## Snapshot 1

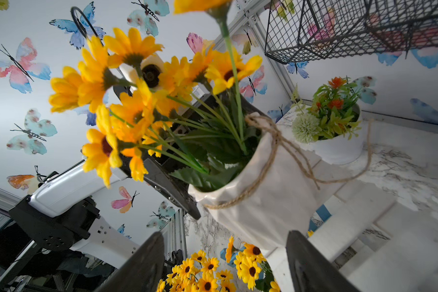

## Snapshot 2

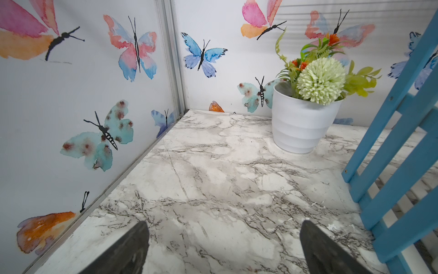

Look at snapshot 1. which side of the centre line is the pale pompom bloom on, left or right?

Right

